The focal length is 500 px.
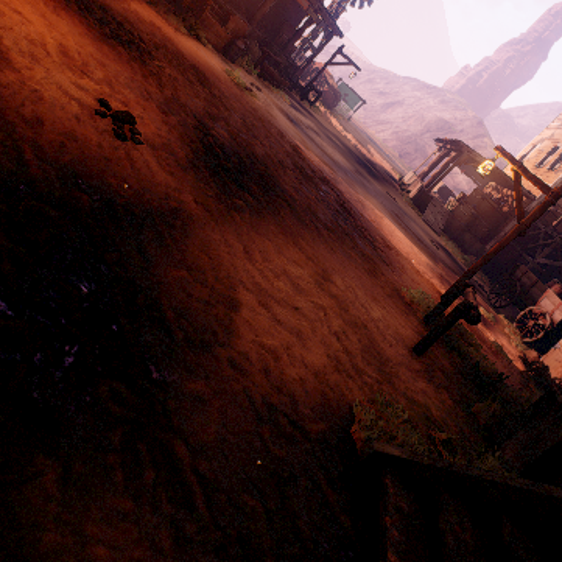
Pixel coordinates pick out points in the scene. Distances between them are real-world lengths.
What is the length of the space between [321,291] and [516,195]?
6239mm

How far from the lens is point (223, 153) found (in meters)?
6.66

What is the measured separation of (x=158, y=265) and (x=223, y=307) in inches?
21.9

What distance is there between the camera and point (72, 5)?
265 inches

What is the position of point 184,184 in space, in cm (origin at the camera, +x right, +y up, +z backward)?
(-92, 95, -484)

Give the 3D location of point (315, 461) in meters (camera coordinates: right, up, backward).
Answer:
(0.22, -1.07, -3.15)

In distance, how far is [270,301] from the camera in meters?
4.26

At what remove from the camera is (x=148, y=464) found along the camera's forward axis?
2.29m

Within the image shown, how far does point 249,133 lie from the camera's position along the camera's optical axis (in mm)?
8897

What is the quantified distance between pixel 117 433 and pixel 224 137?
578 cm

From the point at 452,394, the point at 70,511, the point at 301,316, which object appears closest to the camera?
the point at 70,511

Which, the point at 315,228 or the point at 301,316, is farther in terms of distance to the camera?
the point at 315,228

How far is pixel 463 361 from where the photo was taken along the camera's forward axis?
729cm

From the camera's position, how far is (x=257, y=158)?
7.84 metres

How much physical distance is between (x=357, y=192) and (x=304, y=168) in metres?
3.36

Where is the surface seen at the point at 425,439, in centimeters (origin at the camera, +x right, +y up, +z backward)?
(128, -137, -448)

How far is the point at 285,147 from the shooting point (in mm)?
10474

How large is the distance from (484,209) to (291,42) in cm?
1208

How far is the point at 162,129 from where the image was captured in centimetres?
557

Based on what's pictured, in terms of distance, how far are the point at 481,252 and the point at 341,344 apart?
2025cm

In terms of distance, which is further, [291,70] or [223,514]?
[291,70]

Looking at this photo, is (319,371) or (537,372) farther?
(537,372)

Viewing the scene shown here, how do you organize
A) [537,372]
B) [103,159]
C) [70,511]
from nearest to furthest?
[70,511] < [103,159] < [537,372]
